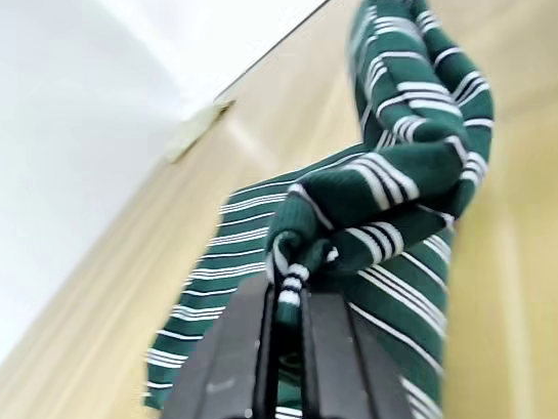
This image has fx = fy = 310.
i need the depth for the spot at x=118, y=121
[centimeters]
The spot at x=118, y=121 lies at roughly 80.5 centimeters from the camera.
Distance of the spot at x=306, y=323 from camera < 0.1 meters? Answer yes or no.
Yes
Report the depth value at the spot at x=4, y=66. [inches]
The spot at x=4, y=66 has a depth from the camera of 25.7 inches.
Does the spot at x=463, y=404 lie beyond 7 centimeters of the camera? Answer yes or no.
Yes
